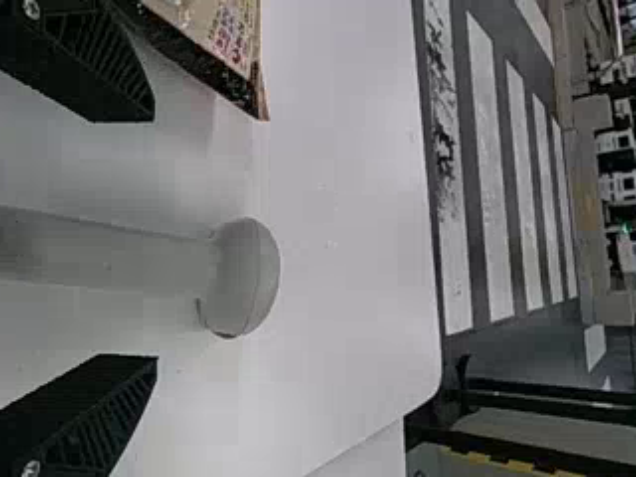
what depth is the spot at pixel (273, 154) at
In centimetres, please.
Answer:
roughly 34.7 cm
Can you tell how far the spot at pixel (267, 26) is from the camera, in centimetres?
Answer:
roughly 35.7 cm
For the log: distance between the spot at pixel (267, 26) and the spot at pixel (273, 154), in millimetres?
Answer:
roughly 109 mm
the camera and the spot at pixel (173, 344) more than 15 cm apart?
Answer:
yes
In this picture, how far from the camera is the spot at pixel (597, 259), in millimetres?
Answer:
roughly 6248 mm
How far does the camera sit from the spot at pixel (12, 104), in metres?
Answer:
roughly 0.213 m
